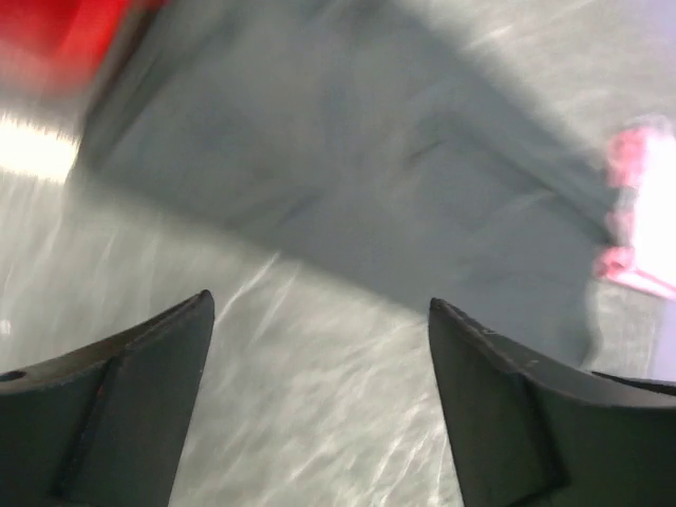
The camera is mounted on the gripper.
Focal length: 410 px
Tell me how far it is between the grey shirt @ (x=349, y=179) and the spot at pixel (x=212, y=256). Measure in m. Just the number. -> 0.116
depth from camera for the spot at pixel (x=383, y=124)
Measure in m. Just the number. -> 0.321
Please tell me whether the grey shirt @ (x=349, y=179) or the spot at pixel (x=490, y=311) is farther from the camera. -> spot at pixel (x=490, y=311)
What's the distance from my viewpoint to the spot at pixel (x=212, y=256)? Measure in m. Just the number. -> 0.255
What's the distance from my viewpoint to the spot at pixel (x=313, y=51)? Measure in m. Just the number. -> 0.282
The spot at pixel (x=41, y=466) — depth? Measure in m. Just the number. -> 0.065
